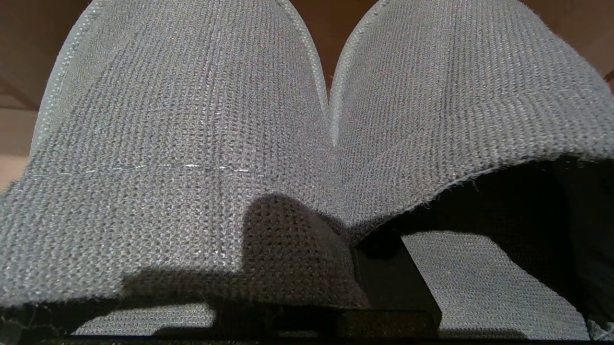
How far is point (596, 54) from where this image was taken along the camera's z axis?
1.797 feet

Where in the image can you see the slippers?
[307, 144]

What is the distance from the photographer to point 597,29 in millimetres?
551
